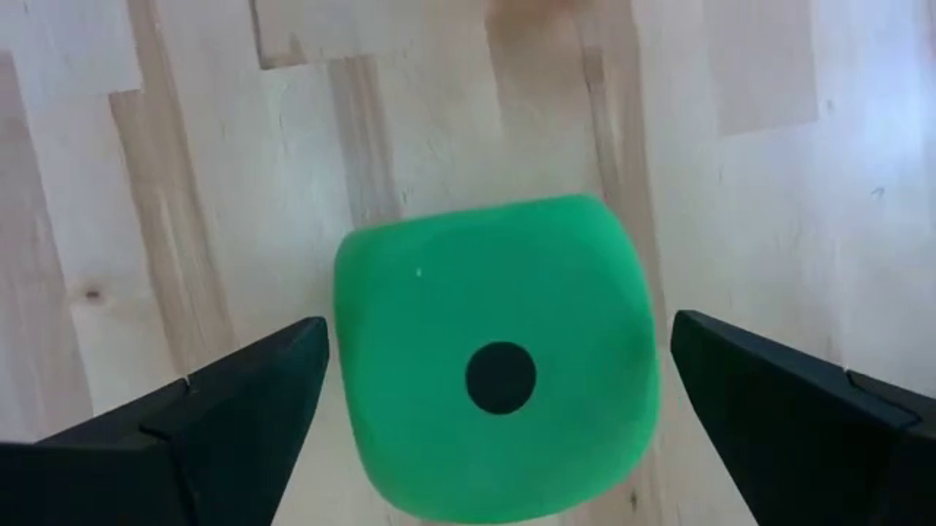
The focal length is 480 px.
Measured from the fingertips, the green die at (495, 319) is 0.007 meters away.
